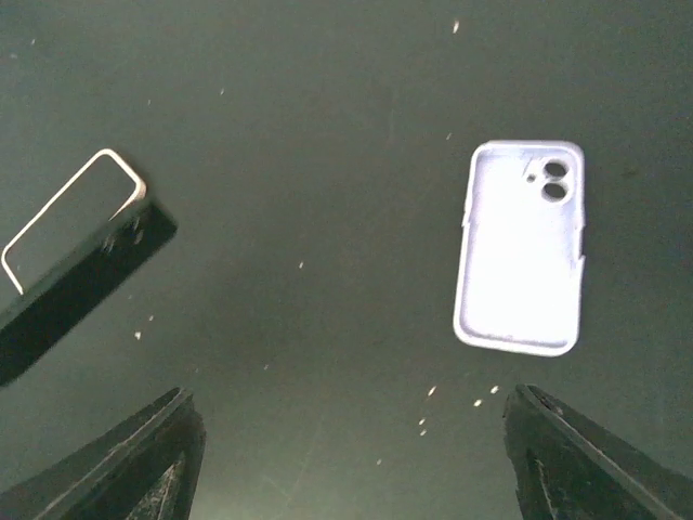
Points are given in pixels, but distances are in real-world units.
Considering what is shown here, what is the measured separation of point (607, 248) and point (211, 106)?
36.3 centimetres

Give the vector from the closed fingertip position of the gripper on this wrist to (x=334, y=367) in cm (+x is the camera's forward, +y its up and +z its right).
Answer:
(21.2, -4.4, -0.9)

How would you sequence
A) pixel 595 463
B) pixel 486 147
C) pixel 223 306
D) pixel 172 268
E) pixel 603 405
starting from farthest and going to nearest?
pixel 172 268
pixel 223 306
pixel 486 147
pixel 603 405
pixel 595 463

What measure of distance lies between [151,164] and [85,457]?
0.40 meters

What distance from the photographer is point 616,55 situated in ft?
1.06

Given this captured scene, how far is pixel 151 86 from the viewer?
17.50 inches

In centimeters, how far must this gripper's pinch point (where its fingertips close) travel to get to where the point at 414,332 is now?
21.1

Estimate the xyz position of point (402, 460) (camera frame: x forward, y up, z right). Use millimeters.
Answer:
(277, -131, 39)

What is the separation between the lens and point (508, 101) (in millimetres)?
335

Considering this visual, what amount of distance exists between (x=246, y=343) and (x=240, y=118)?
0.21m

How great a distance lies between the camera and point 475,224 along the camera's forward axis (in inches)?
12.14

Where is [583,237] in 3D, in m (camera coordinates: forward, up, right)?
(0.290, 0.016, 0.166)

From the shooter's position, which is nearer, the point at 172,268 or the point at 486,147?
the point at 486,147

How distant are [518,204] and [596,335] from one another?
0.335ft

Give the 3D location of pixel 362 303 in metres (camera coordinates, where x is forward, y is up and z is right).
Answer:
(0.316, -0.032, 0.015)

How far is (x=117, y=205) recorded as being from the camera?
0.39 metres

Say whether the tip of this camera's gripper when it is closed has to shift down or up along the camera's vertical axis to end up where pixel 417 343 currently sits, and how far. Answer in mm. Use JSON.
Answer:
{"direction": "down", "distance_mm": 25}

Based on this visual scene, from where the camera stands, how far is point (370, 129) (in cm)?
35.9

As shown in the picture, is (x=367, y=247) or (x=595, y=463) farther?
(x=367, y=247)

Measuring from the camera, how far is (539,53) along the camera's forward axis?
34.0cm

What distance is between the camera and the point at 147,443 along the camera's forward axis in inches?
2.75

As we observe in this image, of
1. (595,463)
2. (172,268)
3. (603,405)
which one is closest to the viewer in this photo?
(595,463)

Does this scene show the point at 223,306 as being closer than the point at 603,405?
No

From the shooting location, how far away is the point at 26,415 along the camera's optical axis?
1.187ft

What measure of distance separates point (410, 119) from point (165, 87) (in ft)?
0.87

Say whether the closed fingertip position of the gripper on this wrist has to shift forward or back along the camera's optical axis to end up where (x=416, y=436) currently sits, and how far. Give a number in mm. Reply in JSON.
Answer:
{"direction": "forward", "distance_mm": 184}

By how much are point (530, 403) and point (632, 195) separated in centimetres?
27.4
